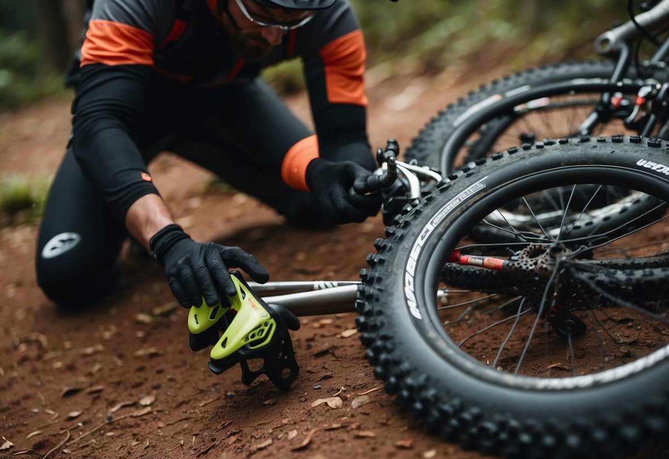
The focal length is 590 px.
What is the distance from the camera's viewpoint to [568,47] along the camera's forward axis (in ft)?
19.8

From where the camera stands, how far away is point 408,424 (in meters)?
1.90

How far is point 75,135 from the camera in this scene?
277cm

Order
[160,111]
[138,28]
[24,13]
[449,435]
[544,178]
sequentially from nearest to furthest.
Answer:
[449,435] < [544,178] < [138,28] < [160,111] < [24,13]

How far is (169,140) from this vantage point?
379cm

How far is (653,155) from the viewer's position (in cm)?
201

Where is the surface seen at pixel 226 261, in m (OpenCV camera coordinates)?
(-0.42, 0.12, 2.29)

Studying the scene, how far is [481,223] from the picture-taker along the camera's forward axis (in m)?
2.76

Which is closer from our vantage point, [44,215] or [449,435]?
[449,435]

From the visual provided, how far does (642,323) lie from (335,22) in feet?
6.93

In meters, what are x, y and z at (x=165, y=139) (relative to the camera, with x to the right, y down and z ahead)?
(-1.06, -0.57, 3.74)

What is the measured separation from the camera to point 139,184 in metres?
2.60

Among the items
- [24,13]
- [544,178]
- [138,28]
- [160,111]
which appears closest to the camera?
[544,178]

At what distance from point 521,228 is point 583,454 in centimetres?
162

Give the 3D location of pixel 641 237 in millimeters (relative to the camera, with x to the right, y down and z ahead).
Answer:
(1613, 42, 3127)

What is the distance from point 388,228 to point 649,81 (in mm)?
1690

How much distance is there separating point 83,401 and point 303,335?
3.57ft

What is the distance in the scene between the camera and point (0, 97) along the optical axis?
1103 cm

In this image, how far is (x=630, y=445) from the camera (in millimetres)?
1452

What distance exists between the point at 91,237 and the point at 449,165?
211 centimetres

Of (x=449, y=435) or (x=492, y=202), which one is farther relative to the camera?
(x=492, y=202)

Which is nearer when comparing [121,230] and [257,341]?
[257,341]

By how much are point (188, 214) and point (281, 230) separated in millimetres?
1016
